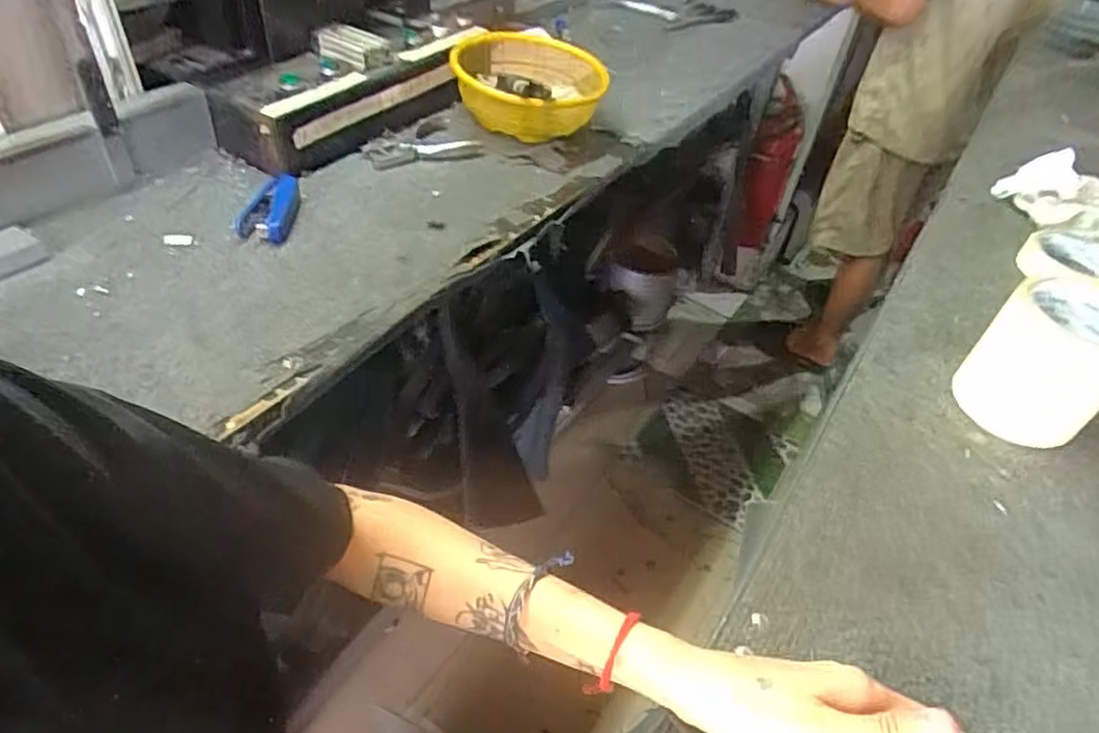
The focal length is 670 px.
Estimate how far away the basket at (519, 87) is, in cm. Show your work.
Edge pixels: (455, 80), (610, 80)
True size ≈ 23.5 cm
Size in pixels = 610 − 455 = 155 px
Distance from the camera = focal length × true size / size in pixels = 670 × 23.5 / 155 = 101.6 cm
